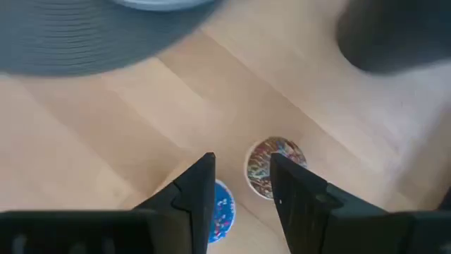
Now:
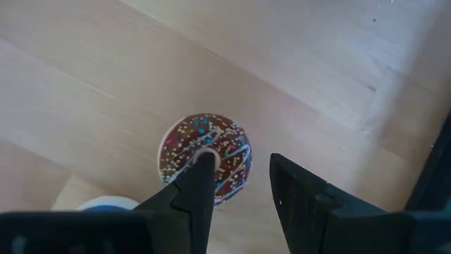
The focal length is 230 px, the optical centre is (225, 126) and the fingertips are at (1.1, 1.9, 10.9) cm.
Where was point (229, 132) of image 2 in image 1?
[296, 151]
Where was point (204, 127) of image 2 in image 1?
[281, 144]
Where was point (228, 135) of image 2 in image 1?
[295, 153]
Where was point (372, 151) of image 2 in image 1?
[391, 193]
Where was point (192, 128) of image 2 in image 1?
[274, 144]
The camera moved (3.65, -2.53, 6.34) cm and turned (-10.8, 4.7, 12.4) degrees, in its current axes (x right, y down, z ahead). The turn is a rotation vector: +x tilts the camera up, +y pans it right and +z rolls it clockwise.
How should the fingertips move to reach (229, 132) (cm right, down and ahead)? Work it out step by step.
In image 1: (296, 151)
Lens distortion: small
With the camera's turn undone = (296, 151) rotated by (10.8, -4.7, -12.4) degrees = (275, 94)
Parallax in x = 275 − 229 = 46 px
Pixels from centre = 275 − 225 = 50 px
Depth = (focal length × move right − pixels from centre × move ahead) ÷ parallax = (230 × 3.65 − 50 × 6.34) ÷ 46 = (839.5 − 317) ÷ 46 = 522.5 ÷ 46 = 11.4 cm
Right of the camera = (x − centre x) × depth ÷ focal length = (229 − 225) × 11.4 ÷ 230 = 0.2 cm
Down from the camera = (y − centre y) × depth ÷ focal length = (132 − 126) × 11.4 ÷ 230 = 0.3 cm
From the fingertips = (right, down, depth) − fingertips = (0.2, 0.3, 11.4) − (1.1, 1.9, 10.9) = (-0.9, -1.6, 0.5) cm
Between the fingers? maybe
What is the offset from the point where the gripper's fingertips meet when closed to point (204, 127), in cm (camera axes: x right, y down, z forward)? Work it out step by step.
In image 1: (281, 144)
Lens distortion: small
With the camera's turn undone = (281, 144) rotated by (10.8, -4.7, -12.4) degrees = (260, 91)
Parallax in x = 260 − 204 = 56 px
Pixels from centre = 260 − 225 = 35 px
Depth = (focal length × move right − pixels from centre × move ahead) ÷ parallax = (230 × 3.65 − 35 × 6.34) ÷ 56 = (839.5 − 221.9) ÷ 56 = 617.6 ÷ 56 = 11.0 cm
Right of the camera = (x − centre x) × depth ÷ focal length = (204 − 225) × 11.0 ÷ 230 = -1.0 cm
Down from the camera = (y − centre y) × depth ÷ focal length = (127 − 126) × 11.0 ÷ 230 = 0.0 cm
From the fingertips = (right, down, depth) − fingertips = (-1.0, 0.0, 11.0) − (1.1, 1.9, 10.9) = (-2.1, -1.9, 0.1) cm
Between the fingers? maybe
